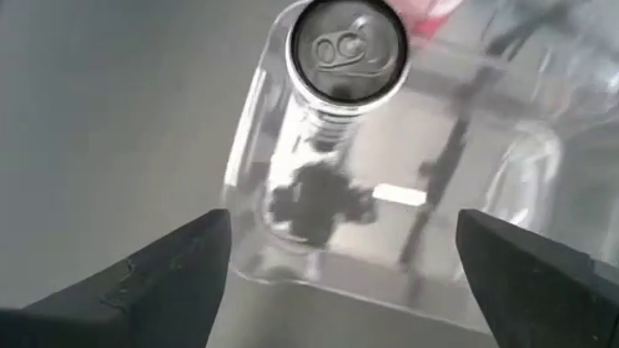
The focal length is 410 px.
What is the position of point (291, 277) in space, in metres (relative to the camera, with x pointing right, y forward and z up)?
(-0.015, 0.342, -0.087)

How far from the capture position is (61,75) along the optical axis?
35.3cm

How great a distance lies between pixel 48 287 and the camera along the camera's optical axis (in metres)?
0.349

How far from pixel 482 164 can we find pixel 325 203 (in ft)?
0.450

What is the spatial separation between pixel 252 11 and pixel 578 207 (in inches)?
12.74

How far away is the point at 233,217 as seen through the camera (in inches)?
13.63

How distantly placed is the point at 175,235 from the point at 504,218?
1.039 feet

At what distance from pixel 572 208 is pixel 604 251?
44mm

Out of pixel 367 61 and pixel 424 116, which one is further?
pixel 424 116

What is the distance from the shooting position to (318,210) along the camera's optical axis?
34.3cm

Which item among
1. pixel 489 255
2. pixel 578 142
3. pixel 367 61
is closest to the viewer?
pixel 489 255

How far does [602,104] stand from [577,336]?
0.352 metres

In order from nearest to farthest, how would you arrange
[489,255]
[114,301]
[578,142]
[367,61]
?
[114,301], [489,255], [367,61], [578,142]

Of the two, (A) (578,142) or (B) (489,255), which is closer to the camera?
(B) (489,255)

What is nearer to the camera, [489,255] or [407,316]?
[489,255]

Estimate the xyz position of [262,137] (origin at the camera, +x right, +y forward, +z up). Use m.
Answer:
(-0.040, 0.347, 0.031)

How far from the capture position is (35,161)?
35.2cm

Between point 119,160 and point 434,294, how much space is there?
0.293 meters

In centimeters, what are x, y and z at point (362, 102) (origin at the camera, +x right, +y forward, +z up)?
(2.3, 17.8, 3.2)

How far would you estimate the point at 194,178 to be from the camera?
13.71 inches

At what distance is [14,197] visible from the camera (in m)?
0.352

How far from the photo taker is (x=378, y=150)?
1.124 ft

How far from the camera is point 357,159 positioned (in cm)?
34.3
